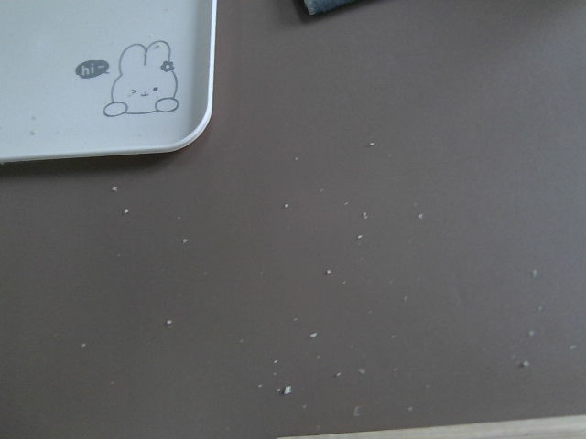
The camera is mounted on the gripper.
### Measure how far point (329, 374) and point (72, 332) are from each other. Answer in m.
0.177 m

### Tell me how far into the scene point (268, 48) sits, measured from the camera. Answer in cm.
32.3 cm

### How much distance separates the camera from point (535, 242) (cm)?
26.4 cm

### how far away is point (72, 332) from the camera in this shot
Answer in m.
0.290 m

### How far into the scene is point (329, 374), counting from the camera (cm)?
26.1 cm

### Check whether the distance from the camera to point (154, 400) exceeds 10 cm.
yes

